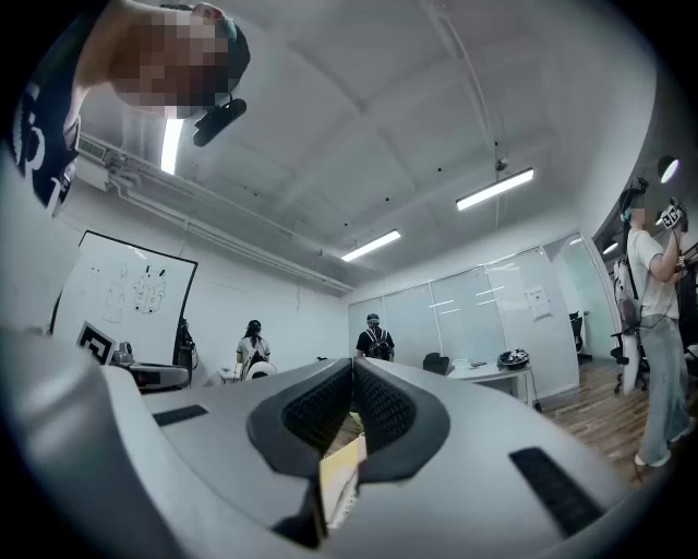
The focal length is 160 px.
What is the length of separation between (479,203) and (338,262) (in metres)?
3.892

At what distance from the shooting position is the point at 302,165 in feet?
8.262

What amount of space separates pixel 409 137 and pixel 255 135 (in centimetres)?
244.5

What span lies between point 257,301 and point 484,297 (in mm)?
4355

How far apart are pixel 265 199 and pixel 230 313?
7.891 feet

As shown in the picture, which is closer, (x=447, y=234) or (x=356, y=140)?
(x=356, y=140)

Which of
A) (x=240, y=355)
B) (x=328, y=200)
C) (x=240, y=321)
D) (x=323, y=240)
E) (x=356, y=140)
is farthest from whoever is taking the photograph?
(x=323, y=240)

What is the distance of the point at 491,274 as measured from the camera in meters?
2.528

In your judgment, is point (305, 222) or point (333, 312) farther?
point (333, 312)

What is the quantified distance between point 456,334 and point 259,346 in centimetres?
319.7

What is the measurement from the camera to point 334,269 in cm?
494.3

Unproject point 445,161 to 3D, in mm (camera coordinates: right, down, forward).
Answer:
(1674, -2069, 2340)

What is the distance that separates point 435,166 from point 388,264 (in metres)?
2.513

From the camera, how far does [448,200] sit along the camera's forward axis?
2932 mm

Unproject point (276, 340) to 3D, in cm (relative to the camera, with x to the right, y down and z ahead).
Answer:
(-153.2, 128.5, 309.0)

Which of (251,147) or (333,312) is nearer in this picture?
(251,147)

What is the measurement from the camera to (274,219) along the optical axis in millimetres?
3614

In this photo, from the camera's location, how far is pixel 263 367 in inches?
59.13

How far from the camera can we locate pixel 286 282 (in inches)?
147.93

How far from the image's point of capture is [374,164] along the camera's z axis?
254.0 cm

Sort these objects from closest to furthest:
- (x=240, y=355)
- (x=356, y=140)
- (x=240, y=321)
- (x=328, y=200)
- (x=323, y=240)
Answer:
(x=240, y=355), (x=356, y=140), (x=240, y=321), (x=328, y=200), (x=323, y=240)

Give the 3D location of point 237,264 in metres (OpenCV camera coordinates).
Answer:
(-2.348, -0.260, 2.998)

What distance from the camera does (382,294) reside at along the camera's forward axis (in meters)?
4.105
